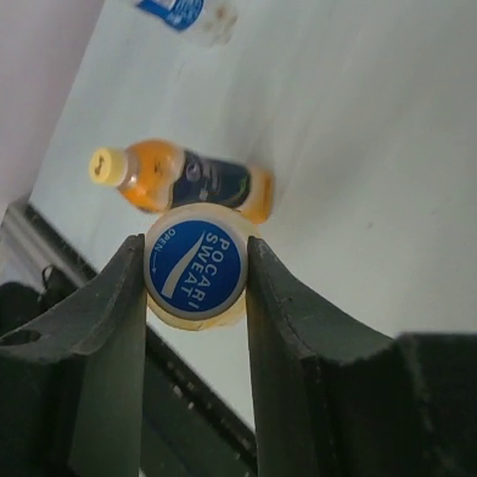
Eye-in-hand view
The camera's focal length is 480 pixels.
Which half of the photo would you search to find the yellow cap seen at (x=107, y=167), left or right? left
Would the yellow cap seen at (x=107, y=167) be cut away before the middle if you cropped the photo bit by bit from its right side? no
